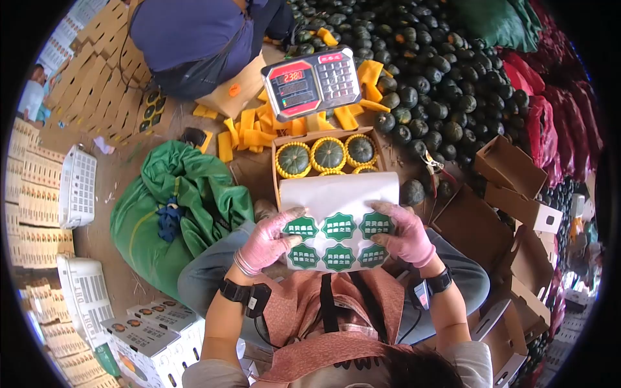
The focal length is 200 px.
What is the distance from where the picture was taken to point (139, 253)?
479 mm

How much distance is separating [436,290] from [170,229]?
76.5 cm

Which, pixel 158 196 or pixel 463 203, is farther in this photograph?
pixel 463 203

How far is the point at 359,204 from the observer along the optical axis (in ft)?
1.050

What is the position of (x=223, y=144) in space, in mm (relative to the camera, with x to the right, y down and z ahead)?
(-360, -224, 785)

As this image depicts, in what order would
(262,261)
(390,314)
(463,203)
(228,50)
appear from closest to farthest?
(262,261) → (390,314) → (228,50) → (463,203)

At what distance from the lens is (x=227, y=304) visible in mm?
296

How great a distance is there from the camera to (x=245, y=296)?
314 mm

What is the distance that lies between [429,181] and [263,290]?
720mm

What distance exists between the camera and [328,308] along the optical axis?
1.282 ft

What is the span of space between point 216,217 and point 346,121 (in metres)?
0.636

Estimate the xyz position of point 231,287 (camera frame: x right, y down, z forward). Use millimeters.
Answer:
(-131, 159, 302)

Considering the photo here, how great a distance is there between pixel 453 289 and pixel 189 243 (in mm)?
685

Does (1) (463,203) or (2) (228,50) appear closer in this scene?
(2) (228,50)

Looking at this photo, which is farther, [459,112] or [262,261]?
[459,112]

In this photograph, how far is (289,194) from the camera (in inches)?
13.68

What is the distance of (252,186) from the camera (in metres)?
0.801

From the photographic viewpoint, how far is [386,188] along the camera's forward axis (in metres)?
0.308

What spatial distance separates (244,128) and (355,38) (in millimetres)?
752

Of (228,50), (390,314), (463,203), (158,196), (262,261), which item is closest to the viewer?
(262,261)

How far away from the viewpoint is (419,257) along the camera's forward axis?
28.1 centimetres

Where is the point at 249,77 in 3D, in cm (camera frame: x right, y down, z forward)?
(-24.6, -51.1, 71.8)

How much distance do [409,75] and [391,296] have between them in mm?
953
